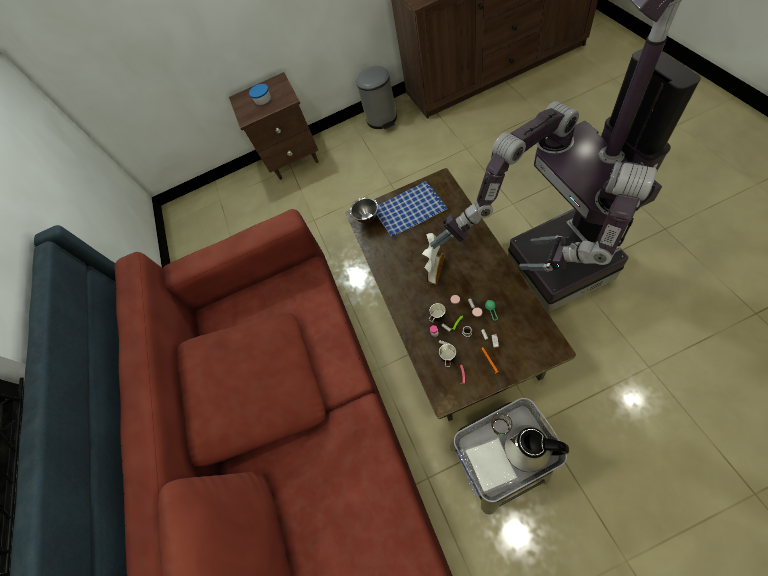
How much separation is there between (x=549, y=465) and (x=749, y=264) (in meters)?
1.649

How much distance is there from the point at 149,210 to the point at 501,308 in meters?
2.659

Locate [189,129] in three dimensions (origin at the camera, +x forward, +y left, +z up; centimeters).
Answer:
(284.7, 137.7, 112.2)

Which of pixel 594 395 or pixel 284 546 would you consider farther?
pixel 594 395

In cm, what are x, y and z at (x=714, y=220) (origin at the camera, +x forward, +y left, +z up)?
(224.9, -184.9, 37.8)

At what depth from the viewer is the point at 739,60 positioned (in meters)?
2.520

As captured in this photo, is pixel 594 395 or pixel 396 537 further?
pixel 594 395

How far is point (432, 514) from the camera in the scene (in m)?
1.837

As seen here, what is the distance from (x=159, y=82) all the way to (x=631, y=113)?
2.646 m

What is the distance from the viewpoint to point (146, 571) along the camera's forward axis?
1215 mm

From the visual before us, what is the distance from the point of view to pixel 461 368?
1665mm

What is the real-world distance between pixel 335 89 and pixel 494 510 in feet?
9.550

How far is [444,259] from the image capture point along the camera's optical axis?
76.47 inches

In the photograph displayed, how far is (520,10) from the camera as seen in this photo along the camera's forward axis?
2675 mm

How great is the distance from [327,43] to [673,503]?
322.5 centimetres

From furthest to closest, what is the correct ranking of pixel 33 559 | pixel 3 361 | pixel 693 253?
1. pixel 693 253
2. pixel 3 361
3. pixel 33 559

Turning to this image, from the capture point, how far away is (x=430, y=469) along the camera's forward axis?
1927 mm

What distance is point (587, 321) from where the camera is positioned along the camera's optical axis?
2.118 meters

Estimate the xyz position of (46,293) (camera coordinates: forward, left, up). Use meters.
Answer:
(1.553, 1.304, -0.021)

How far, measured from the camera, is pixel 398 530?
1.467m

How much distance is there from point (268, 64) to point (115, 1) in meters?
0.865

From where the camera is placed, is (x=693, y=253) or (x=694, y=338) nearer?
(x=694, y=338)

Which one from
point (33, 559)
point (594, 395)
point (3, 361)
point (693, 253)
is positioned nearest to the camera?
point (33, 559)
